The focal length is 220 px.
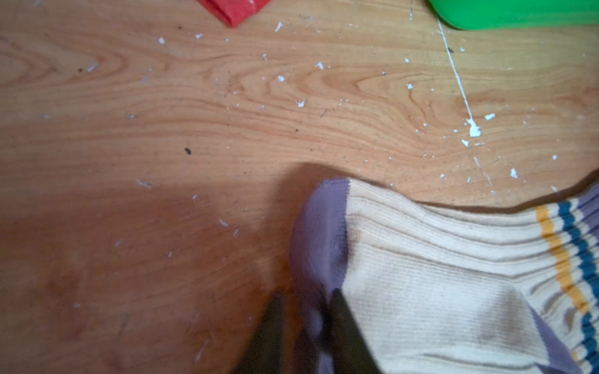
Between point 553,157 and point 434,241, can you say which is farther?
point 553,157

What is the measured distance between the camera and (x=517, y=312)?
0.438 feet

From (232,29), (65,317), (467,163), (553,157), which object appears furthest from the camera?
(553,157)

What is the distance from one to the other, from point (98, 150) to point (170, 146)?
0.029m

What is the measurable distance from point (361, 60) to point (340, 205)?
9.0 centimetres

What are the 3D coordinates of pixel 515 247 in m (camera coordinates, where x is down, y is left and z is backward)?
(0.039, -0.147, -0.148)

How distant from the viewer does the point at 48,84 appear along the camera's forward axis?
97 millimetres

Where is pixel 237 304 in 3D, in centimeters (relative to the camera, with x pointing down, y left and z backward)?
(5.2, 2.9, -10.5)

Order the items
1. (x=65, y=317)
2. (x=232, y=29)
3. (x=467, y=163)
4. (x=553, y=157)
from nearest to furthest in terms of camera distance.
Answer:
(x=65, y=317), (x=232, y=29), (x=467, y=163), (x=553, y=157)

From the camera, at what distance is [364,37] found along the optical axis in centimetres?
14.2

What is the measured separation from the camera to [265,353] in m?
0.066

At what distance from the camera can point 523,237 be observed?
15.1 centimetres

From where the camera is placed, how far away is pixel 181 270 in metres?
0.101

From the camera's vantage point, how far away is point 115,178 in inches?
3.91

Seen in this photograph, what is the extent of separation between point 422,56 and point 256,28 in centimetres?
11.6

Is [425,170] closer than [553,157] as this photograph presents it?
Yes

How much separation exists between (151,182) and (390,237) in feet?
0.418

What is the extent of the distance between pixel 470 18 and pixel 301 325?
0.212m

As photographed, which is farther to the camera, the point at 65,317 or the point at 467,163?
the point at 467,163

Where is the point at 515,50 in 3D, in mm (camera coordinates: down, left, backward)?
(-108, -182, -177)

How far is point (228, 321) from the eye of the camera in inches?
4.07

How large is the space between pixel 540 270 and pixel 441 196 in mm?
90

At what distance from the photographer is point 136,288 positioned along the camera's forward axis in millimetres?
96
